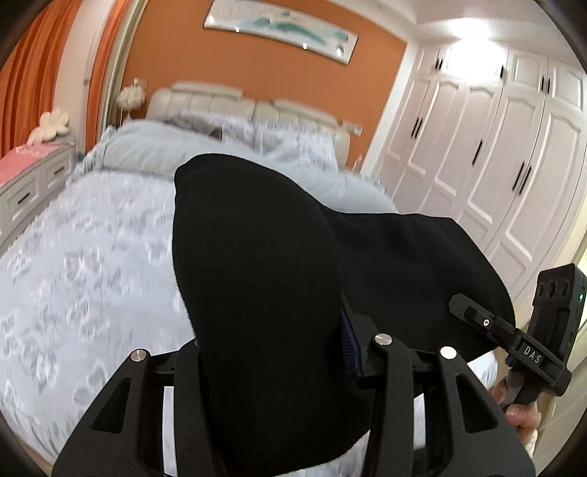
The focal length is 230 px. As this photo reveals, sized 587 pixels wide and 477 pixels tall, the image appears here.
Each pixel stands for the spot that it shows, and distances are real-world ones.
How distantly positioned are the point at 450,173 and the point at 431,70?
1208mm

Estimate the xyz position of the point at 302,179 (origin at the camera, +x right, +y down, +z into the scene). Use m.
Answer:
(0.049, -0.289, 1.086)

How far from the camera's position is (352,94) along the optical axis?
1902 mm

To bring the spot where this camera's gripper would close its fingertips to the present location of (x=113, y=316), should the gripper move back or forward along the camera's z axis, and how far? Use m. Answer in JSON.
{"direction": "forward", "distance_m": 0.219}

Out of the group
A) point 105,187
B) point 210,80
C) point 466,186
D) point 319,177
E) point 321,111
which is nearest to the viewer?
point 105,187

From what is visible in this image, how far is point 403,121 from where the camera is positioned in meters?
2.006

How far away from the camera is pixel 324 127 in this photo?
185.4 cm

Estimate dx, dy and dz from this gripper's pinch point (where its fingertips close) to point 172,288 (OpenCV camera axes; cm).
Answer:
(-28.3, 8.4, 34.6)

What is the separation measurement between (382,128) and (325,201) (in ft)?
5.694

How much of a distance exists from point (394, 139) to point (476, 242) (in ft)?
4.802

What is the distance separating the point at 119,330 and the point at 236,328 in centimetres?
44.7

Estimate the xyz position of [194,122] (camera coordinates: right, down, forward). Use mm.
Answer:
(-598, -718, 1171)

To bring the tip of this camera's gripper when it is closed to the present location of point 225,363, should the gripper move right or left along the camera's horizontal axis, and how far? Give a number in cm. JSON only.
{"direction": "left", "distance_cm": 2.3}

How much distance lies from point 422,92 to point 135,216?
258.9 centimetres

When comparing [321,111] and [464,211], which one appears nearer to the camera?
[464,211]

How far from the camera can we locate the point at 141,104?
1429 mm

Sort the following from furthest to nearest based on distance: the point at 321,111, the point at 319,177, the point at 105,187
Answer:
the point at 321,111
the point at 319,177
the point at 105,187

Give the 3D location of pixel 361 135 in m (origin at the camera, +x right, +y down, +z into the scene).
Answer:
(0.749, -1.123, 2.193)

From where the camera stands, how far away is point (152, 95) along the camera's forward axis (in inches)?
58.36

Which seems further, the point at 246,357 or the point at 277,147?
the point at 277,147

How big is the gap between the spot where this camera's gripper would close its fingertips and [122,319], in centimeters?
44.2

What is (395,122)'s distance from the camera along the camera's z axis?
2112 mm

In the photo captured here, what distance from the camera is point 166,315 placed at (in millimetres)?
413

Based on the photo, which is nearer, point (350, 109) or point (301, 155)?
point (301, 155)

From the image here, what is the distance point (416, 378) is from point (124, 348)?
47.2cm

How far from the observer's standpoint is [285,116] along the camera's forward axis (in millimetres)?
1721

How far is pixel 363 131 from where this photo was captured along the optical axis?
2174 millimetres
